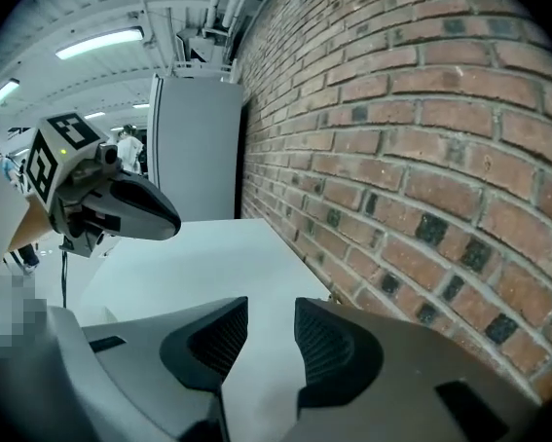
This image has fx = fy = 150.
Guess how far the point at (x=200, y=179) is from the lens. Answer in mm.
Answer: 841 millimetres
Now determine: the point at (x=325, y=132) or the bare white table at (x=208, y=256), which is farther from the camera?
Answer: the bare white table at (x=208, y=256)
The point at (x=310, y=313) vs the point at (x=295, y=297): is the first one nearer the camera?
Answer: yes
